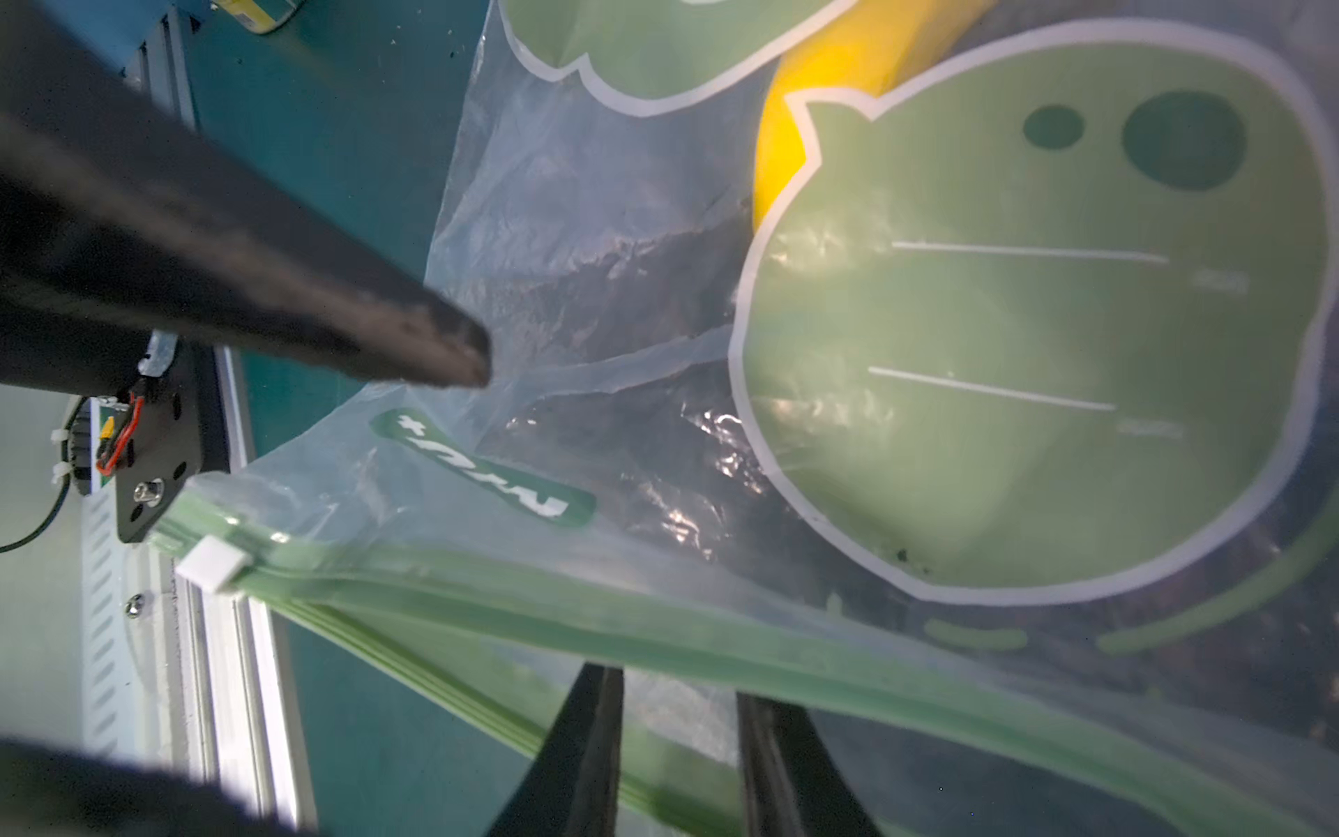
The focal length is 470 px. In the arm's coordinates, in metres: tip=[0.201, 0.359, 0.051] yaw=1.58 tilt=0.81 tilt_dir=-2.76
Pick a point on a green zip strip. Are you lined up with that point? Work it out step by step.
Green zip strip: pixel (724, 638)
Going straight down, the gripper lands at: (669, 669)
Offset right in the picture ≈ 0.011 m
Offset up in the picture ≈ 0.006 m
Picture right, in the arm's axes = (cos(yaw), sin(yaw)) = (cos(1.58), sin(1.58)) = (-0.009, 1.000)
Picture up, in the arm's axes = (-sin(yaw), cos(yaw)) = (-1.000, -0.009)
Move = offset right * picture right + offset up * picture up = 0.011 * (-0.009, 1.000) + 0.006 * (-1.000, -0.009) = (-0.006, 0.011) m
Target = tip + move = (0.201, 0.359) + (-0.006, 0.011) = (0.195, 0.370) m
Distance to move = sqrt((-0.006)^2 + 0.011^2) = 0.013 m
Lined up (within 0.02 m)? 0.013 < 0.02, so yes
